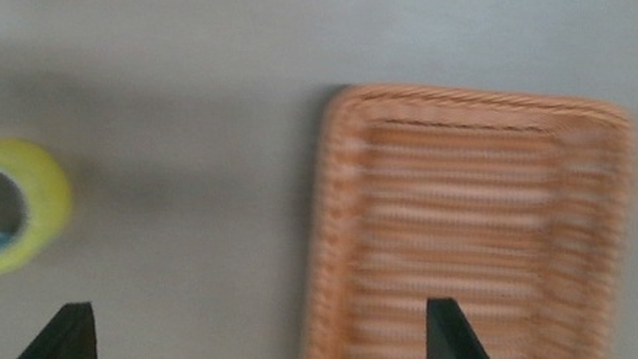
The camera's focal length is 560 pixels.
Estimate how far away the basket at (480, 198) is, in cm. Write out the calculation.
Real span ≈ 24.5 cm
Edge pixels: (312, 264), (616, 287)
Apparent span = √((616 − 312)² + (287 − 264)²) = 305 px
Distance = focal length × real span / apparent span = 560 × 24.5 / 305 = 45.0 cm
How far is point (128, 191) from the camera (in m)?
0.51
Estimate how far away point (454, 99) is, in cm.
43.3
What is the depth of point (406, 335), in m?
0.51
